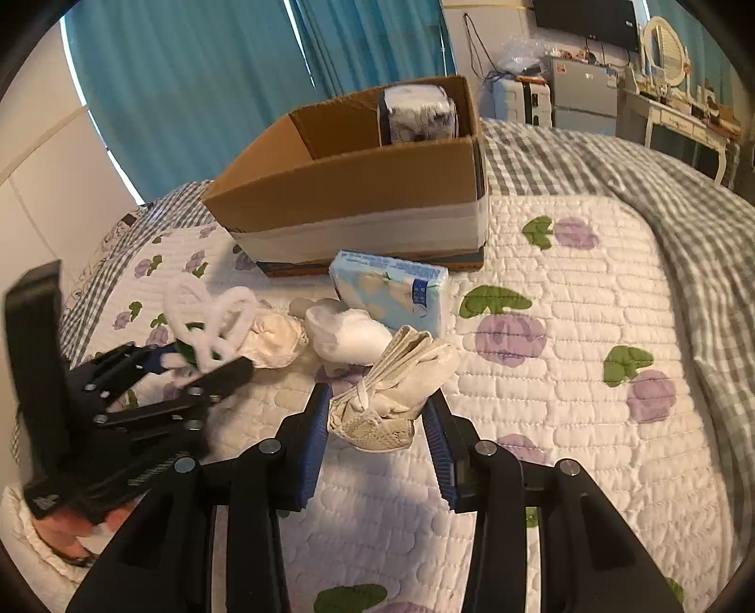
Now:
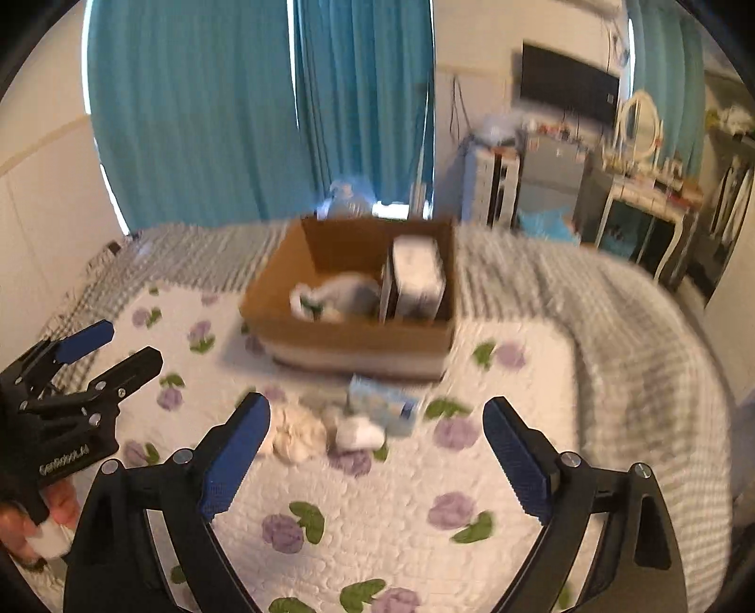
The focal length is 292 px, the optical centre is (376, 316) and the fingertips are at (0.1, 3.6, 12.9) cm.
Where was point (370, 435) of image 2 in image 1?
[368, 338]
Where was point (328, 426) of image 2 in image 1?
[309, 329]
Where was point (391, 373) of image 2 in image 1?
[404, 252]
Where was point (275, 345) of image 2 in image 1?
[255, 240]
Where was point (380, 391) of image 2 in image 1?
[376, 263]
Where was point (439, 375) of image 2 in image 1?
[476, 252]
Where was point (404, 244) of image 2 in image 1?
[399, 87]
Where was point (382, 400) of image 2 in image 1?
[379, 275]
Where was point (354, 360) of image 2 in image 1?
[346, 235]
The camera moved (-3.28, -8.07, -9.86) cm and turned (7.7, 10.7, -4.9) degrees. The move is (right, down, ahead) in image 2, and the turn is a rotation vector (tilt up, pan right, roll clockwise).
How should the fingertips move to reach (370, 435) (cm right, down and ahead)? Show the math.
Match in image 1: (368, 338)
Lens distortion: small
Without the rotation = (368, 338) rotated by (-7.7, -10.7, 4.9) degrees = (308, 376)
Disparity in x = 308 - 370 = -62 px
Pixels from centre = 308 - 376 = -68 px
Depth = (focal length * move right - pixels from centre * move ahead) / disparity = (292 * (-3.28) - (-68) * (-9.86)) / (-62) = (-957.76 - 670.48) / (-62) = -1628.24 / (-62) = 26.3 cm
Right of the camera: about -0.6 cm
Down from the camera: about 11.4 cm
From the fingertips = (right, down, depth) - fingertips = (-0.6, 11.4, 26.3) - (0.1, 3.6, 12.9) = (-0.7, 7.8, 13.4) cm
Between the fingers? no
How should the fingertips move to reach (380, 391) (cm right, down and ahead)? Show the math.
Match in image 1: (376, 263)
Lens distortion: small
Without the rotation = (376, 263) rotated by (-7.7, -10.7, 4.9) degrees = (324, 300)
Disparity in y = 300 - 391 = -91 px
Pixels from centre = 300 - 316 = -16 px
Depth = (focal length * move down - pixels from centre * move ahead) / disparity = (292 * (-8.07) - (-16) * (-9.86)) / (-91) = (-2356.44 - 157.76) / (-91) = -2514.2 / (-91) = 27.6 cm
Right of the camera: about 0.3 cm
Down from the camera: about 7.3 cm
From the fingertips = (right, down, depth) - fingertips = (0.3, 7.3, 27.6) - (0.1, 3.6, 12.9) = (0.2, 3.7, 14.7) cm
Between the fingers? no
